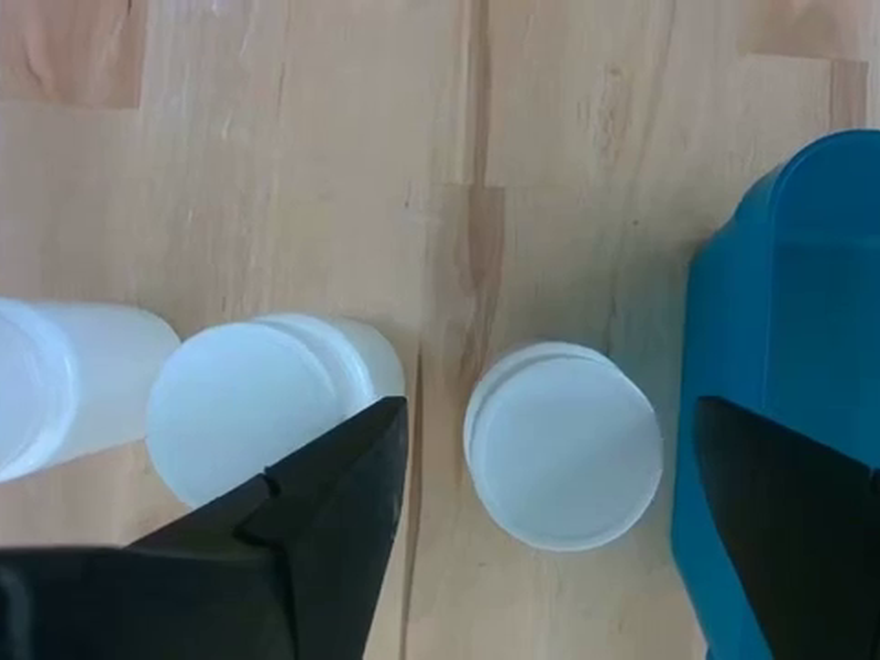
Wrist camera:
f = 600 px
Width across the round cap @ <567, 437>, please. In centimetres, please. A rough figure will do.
My estimate is 4cm.

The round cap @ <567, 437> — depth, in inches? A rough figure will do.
Estimated at 4in.

